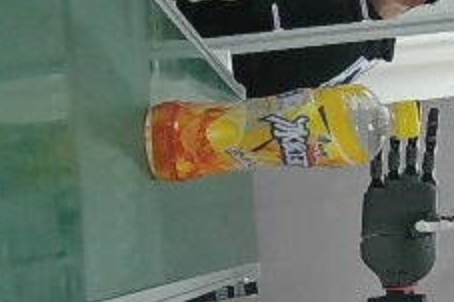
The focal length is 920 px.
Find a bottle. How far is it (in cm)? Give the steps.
Pixel: (269, 135)
Edge pixels: (278, 97), (284, 164)
Span in pixels = sqrt((284 - 278)^2 + (164 - 97)^2) = 67 px
Real span ≈ 5.7 cm
Depth = focal length * real span / span in pixels = 920 * 5.7 / 67 = 78.3 cm
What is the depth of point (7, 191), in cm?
42.8
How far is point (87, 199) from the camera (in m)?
0.55
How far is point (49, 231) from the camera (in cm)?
48.1
